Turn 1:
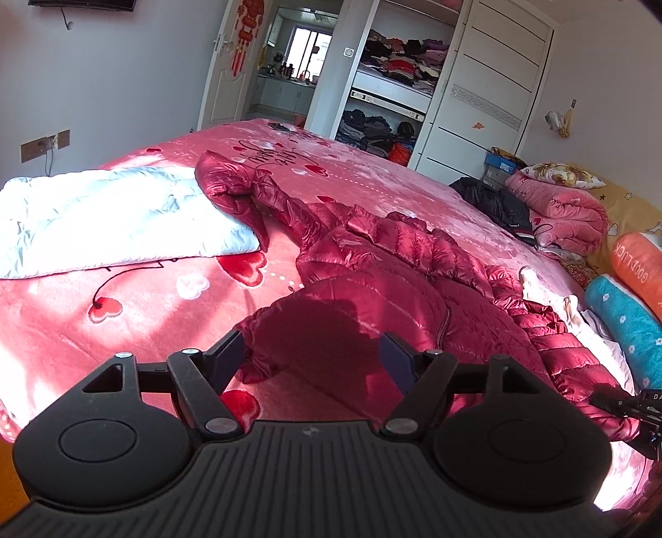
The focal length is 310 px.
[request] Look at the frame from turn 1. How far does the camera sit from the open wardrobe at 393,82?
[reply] 6.8 feet
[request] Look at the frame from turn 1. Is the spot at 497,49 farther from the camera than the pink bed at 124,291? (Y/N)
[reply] Y
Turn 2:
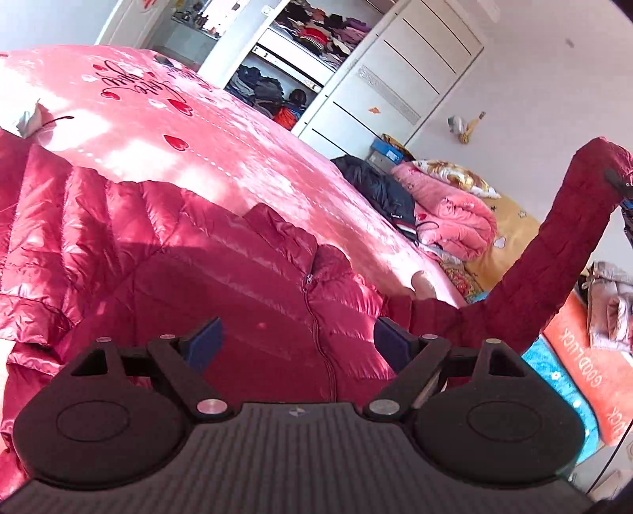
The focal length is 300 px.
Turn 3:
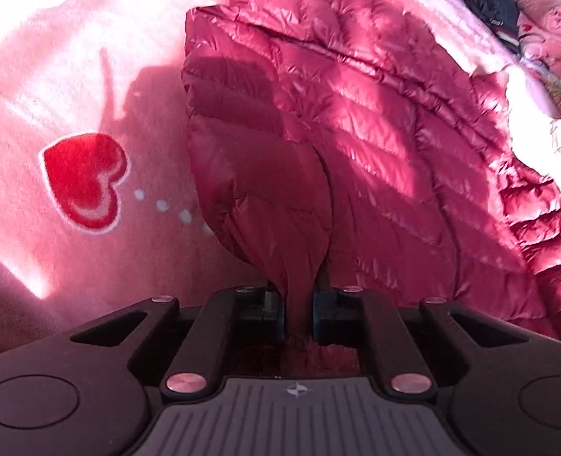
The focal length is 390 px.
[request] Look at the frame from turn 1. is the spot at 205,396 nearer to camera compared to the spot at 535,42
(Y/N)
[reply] Y
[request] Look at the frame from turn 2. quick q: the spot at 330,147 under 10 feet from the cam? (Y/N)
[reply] Y
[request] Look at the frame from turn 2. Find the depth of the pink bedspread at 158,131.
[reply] 1.3 feet
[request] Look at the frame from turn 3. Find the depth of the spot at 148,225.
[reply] 0.7 feet
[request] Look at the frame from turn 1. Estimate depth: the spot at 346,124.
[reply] 7.6 feet
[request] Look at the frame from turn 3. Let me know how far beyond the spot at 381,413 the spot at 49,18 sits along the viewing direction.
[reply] 0.5 feet
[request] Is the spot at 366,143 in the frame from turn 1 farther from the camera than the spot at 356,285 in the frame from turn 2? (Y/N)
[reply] Y
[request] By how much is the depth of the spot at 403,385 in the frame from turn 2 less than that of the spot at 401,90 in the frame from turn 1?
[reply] 6.6 feet
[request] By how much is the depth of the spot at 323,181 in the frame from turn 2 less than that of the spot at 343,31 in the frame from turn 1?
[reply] 4.2 feet
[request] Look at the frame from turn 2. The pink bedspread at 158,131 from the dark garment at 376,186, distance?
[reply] 3.4 feet
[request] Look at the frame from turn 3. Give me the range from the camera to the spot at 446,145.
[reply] 1.2 feet
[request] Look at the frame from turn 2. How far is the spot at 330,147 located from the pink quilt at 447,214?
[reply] 4.7 feet
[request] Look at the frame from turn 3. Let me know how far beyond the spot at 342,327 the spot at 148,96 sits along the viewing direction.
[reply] 0.4 feet
